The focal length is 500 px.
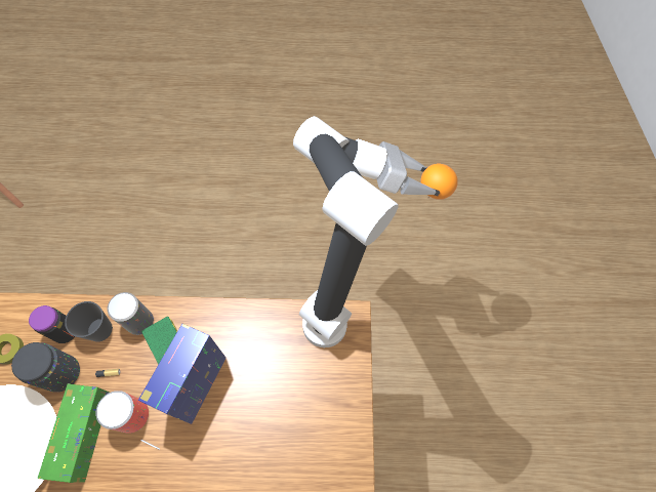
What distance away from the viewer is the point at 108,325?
113.6 cm

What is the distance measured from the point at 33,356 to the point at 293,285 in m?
1.28

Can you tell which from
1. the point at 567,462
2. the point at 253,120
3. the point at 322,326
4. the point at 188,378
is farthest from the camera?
the point at 253,120

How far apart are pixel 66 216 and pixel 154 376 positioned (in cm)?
169.9

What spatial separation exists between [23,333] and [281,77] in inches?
77.42

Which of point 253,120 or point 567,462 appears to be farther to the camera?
point 253,120

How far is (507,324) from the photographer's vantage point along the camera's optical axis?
7.080ft

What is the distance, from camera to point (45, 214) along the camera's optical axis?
232.3 cm

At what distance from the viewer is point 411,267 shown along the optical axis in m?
2.26

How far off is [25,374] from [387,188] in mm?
825

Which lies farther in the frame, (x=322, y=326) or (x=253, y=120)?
(x=253, y=120)

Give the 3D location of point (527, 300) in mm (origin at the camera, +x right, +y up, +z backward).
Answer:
(886, -244, -2206)

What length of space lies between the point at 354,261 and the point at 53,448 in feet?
2.36

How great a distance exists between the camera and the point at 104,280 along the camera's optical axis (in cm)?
219.5

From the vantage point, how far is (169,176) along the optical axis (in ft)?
7.96

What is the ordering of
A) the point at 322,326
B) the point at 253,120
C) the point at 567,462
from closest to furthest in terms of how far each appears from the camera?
the point at 322,326
the point at 567,462
the point at 253,120

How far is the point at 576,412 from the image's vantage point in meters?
2.01

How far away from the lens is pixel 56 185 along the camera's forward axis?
7.846 feet

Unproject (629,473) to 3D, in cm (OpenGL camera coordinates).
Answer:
(116.8, -87.9, -192.1)

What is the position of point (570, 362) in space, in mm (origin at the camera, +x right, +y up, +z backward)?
(1023, -491, -2096)

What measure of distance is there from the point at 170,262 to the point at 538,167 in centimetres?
185.3

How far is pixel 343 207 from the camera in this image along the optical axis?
73.7 centimetres
